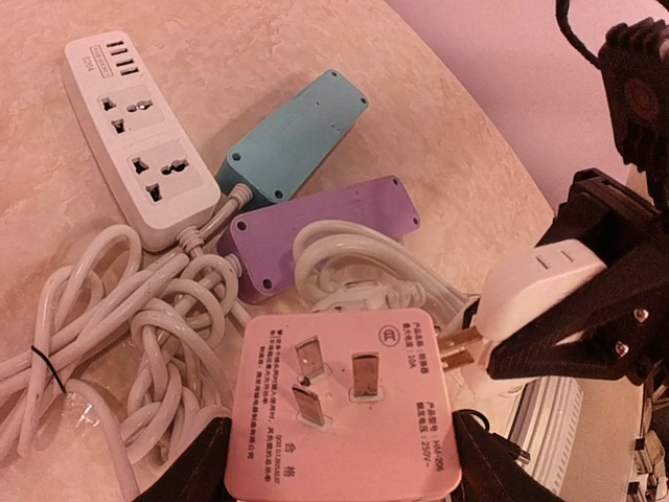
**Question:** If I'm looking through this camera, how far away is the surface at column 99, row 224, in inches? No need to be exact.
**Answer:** 7

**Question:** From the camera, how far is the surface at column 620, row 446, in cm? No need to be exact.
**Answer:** 51

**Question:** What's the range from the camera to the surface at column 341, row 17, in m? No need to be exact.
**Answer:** 0.41

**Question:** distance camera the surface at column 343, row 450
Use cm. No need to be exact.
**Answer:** 8

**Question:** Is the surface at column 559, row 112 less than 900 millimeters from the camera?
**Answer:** Yes.

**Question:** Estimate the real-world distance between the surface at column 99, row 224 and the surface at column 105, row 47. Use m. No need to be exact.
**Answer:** 0.13

